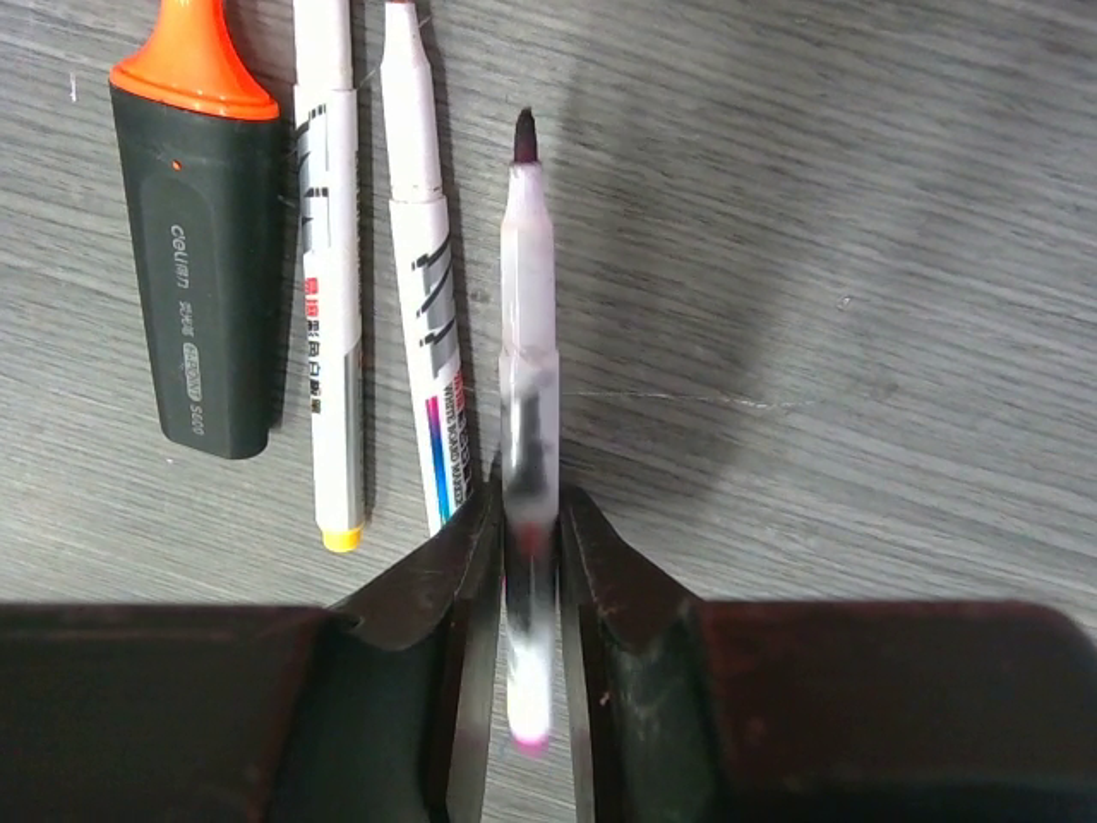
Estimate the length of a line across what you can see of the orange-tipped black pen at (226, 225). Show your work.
Real size ≈ 2.7 cm
Opposite edges: (132, 239), (281, 217)
Size in the image = √((281 - 132)² + (239 - 217)²) = 151 px
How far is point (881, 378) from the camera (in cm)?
12.4
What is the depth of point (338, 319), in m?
0.127
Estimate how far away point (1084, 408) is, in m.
0.120
